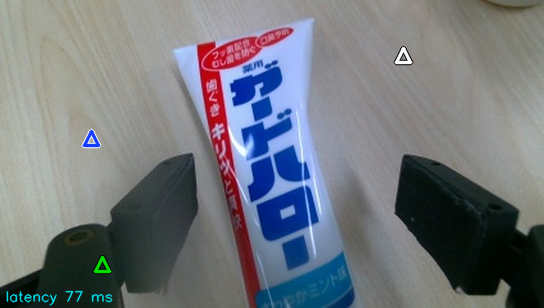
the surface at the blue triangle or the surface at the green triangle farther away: The surface at the blue triangle.
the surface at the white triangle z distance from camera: 0.14 m.
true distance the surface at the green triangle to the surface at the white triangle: 0.15 m.
